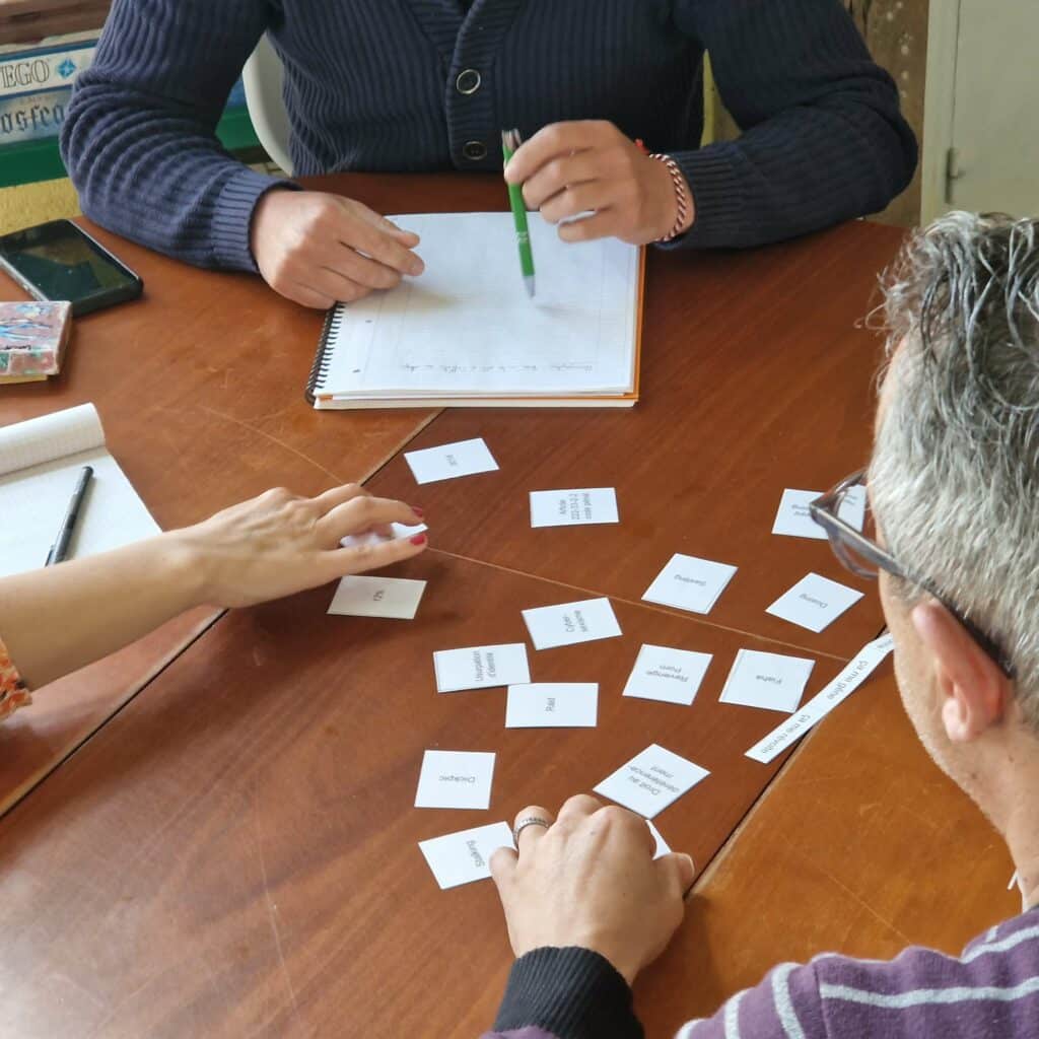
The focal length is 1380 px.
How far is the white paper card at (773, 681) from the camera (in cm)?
113.8
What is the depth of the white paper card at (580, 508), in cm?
133.3
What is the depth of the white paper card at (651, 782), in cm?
106.2
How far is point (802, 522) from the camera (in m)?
1.298
